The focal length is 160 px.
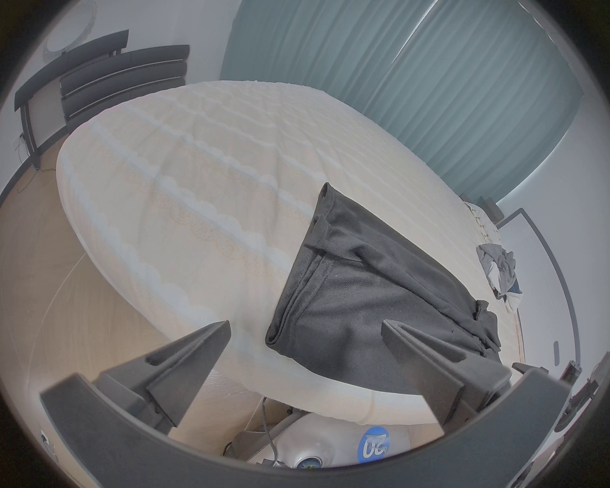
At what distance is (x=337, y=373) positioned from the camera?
4.27 inches

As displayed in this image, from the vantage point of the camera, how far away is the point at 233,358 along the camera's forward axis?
98 mm

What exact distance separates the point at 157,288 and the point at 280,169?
19.4cm

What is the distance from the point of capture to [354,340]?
0.407 feet

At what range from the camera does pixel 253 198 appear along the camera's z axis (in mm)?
168

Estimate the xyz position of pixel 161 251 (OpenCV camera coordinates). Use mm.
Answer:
(-113, 6, 106)

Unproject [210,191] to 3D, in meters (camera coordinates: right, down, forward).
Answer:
(-0.095, -0.053, 0.152)

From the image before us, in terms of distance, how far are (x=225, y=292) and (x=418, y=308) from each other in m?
0.208

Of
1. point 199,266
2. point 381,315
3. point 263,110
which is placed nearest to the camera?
point 199,266

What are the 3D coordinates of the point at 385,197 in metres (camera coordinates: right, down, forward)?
(0.163, -0.094, 0.304)

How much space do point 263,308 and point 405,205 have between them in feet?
1.194

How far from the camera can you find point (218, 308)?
0.106m

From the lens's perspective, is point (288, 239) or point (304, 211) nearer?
point (288, 239)

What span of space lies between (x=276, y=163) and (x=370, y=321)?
0.223 metres

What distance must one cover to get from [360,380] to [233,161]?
270 millimetres

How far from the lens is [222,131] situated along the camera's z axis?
21.2 cm

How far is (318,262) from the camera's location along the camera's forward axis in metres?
0.152

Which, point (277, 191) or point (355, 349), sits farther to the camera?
point (277, 191)

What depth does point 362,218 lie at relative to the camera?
213 mm

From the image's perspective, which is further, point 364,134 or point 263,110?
point 364,134

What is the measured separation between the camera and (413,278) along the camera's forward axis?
188 millimetres

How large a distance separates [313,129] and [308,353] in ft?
1.422

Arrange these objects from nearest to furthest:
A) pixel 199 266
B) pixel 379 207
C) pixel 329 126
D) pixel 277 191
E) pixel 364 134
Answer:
pixel 199 266 → pixel 277 191 → pixel 379 207 → pixel 329 126 → pixel 364 134
